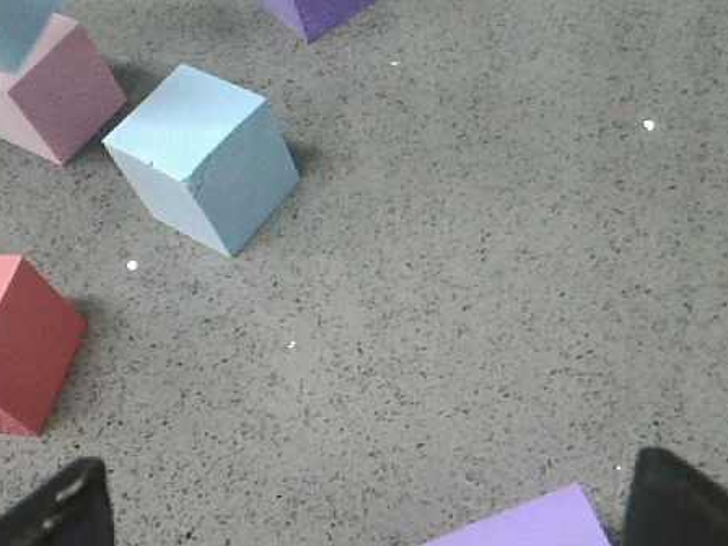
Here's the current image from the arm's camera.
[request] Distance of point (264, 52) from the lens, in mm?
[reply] Its depth is about 503 millimeters.
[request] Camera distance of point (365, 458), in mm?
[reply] It's roughly 338 millimeters from the lens.
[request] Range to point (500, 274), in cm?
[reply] Maybe 37.6 centimeters.
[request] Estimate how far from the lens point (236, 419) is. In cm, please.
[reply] It's about 36.1 centimeters away.
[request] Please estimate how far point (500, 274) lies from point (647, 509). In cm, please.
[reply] Around 27.3 centimeters, point to point.
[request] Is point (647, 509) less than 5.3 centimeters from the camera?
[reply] no
